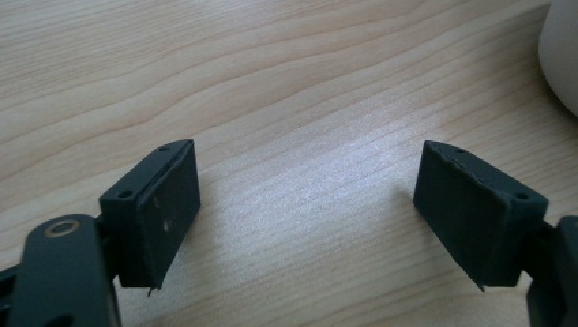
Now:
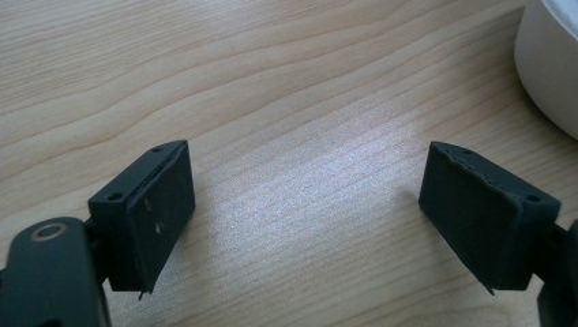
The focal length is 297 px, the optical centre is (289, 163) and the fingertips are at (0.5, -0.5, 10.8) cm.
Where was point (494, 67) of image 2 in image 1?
[517, 62]
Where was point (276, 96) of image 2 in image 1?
[302, 85]
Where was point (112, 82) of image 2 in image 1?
[144, 68]
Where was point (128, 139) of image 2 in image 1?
[161, 123]
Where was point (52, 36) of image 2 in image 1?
[86, 23]
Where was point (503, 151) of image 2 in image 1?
[525, 144]
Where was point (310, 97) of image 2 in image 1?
[335, 87]
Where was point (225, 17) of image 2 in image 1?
[253, 8]
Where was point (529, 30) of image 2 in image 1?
[554, 26]
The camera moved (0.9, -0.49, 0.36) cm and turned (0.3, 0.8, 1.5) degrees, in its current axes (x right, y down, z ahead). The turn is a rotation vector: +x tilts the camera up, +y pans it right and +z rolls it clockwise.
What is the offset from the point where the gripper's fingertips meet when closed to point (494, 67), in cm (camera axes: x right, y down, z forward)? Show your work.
In image 1: (517, 62)
Lens distortion: small, but there's too little parallax to triangulate reliably
Depth ~ 13.3 cm
Right of the camera ~ 9.3 cm
Down from the camera ~ -4.4 cm
Offset = (right, down, depth) - fingertips = (9.3, -4.4, 13.3) - (0.5, -0.5, 10.8) = (8.8, -3.9, 2.5) cm
Is that point where the fingertips would close? no
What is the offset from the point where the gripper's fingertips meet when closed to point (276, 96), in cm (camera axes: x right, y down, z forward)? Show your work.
In image 1: (302, 85)
Lens distortion: small
With the camera's turn undone = (302, 85) rotated by (-0.3, -0.8, -1.5) degrees = (296, 86)
Parallax in x = 296 - 276 = 20 px
Pixels from centre = 296 - 289 = 7 px
Depth = (focal length * move right - pixels from centre * move ahead) / parallax = (297 * 0.9 - 7 * 0.36) / 20 = (267.3 - 2.52) / 20 = 264.78 / 20 = 13.2 cm
Right of the camera = (x - centre x) * depth / focal length = (276 - 289) * 13.2 / 297 = -0.6 cm
Down from the camera = (y - centre y) * depth / focal length = (96 - 163) * 13.2 / 297 = -3.0 cm
Offset = (right, down, depth) - fingertips = (-0.6, -3.0, 13.2) - (0.5, -0.5, 10.8) = (-1.1, -2.5, 2.4) cm
Is that point where the fingertips would close? no
